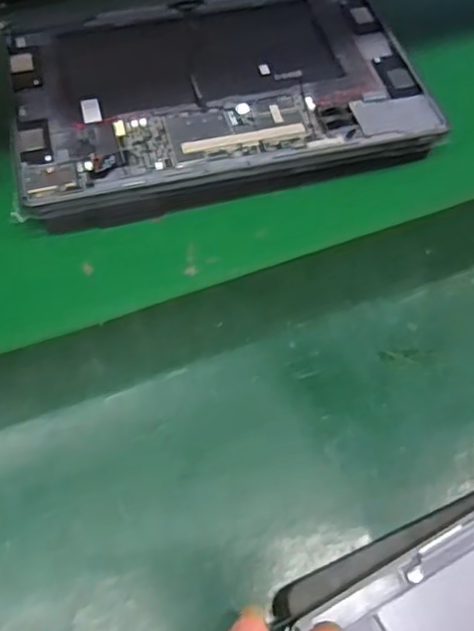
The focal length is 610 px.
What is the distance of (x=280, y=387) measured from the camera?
1.004 ft

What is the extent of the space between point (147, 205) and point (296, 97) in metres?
0.118

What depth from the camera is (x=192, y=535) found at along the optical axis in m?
0.271

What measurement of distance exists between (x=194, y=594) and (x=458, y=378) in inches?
6.61

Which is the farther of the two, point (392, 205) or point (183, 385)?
point (392, 205)

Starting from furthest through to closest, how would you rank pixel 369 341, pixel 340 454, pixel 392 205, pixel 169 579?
pixel 392 205 > pixel 369 341 > pixel 340 454 > pixel 169 579

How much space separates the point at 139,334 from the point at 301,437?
0.096 meters

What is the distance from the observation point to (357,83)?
0.394 meters

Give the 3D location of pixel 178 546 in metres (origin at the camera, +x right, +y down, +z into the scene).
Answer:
(-0.026, 0.102, 0.268)

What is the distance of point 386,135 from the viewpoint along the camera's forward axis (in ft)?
1.214

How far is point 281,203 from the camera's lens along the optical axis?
1.199 ft

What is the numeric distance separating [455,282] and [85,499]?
227mm

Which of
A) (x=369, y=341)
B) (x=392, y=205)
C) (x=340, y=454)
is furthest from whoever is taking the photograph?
(x=392, y=205)

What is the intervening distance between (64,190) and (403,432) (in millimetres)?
222

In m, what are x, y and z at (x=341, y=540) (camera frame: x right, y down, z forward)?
(0.046, 0.100, 0.275)

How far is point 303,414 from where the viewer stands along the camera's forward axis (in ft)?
0.987

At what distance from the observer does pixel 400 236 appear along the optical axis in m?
0.352

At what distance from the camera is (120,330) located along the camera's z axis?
313 mm

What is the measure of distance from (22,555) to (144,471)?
0.211 ft

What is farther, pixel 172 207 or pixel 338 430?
pixel 172 207

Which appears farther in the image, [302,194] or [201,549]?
[302,194]

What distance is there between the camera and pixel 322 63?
403 millimetres

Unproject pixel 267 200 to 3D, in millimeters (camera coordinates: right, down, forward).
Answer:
(18, -69, 367)
